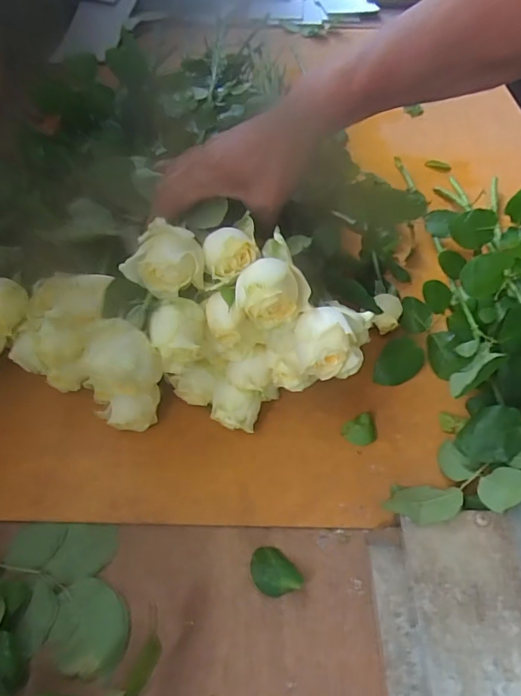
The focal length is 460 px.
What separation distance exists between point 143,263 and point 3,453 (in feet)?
0.721

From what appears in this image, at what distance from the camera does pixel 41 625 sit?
33.5 cm

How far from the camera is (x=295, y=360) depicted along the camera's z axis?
0.368 metres

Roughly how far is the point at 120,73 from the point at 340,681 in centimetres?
64.5

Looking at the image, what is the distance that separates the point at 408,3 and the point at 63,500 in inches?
46.76

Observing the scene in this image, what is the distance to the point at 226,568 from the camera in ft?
1.170

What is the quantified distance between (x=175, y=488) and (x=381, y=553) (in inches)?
6.75

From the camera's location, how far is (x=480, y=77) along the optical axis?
0.349m

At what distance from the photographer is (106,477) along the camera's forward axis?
39.7 cm

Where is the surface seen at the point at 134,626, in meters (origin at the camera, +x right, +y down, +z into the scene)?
(-0.091, 0.201, 0.334)

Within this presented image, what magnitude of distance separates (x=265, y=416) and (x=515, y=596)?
0.233 metres

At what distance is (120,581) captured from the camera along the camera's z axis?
35.1 cm

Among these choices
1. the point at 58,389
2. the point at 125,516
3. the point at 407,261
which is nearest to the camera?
the point at 125,516

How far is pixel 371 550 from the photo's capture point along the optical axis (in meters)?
0.348

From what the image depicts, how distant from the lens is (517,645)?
1.003 ft

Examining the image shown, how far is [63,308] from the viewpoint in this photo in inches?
13.97

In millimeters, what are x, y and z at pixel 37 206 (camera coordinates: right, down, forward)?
(-221, -140, 459)

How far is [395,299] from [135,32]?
82.6cm

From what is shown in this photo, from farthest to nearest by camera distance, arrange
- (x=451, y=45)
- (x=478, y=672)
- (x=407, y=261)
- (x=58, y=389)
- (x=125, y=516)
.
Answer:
(x=407, y=261)
(x=58, y=389)
(x=125, y=516)
(x=451, y=45)
(x=478, y=672)

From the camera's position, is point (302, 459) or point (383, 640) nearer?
point (383, 640)

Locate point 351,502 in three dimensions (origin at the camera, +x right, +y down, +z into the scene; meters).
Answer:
(0.076, 0.129, 0.386)

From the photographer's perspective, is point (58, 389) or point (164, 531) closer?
point (164, 531)
